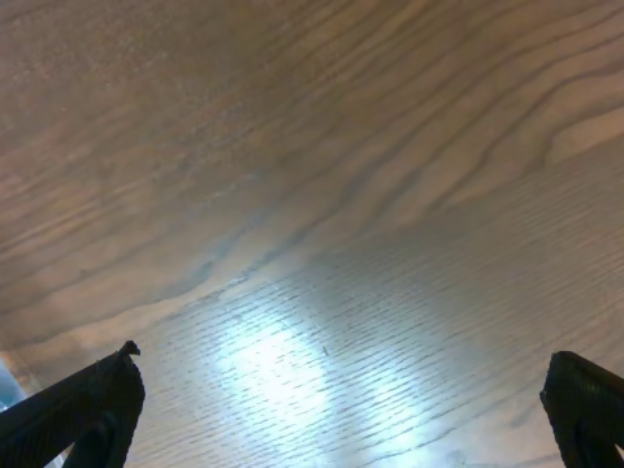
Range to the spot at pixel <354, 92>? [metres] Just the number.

0.243

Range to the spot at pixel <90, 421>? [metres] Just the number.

0.082

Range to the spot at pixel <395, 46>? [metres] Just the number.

0.236

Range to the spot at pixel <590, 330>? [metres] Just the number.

0.281

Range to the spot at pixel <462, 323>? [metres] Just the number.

0.281

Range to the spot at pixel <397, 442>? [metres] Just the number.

0.308

